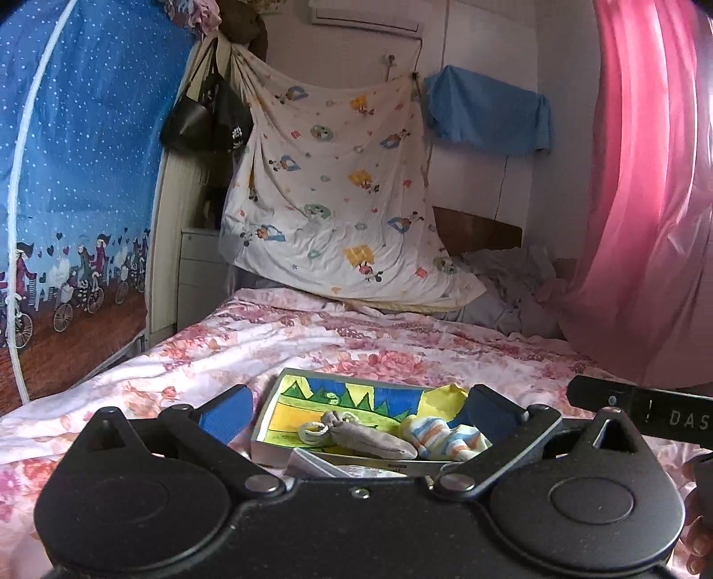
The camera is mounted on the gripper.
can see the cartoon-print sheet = Yep.
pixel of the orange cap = Not in this picture.
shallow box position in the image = <268, 417>
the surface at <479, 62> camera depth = 1.82 m.
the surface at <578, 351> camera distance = 1.13 m.
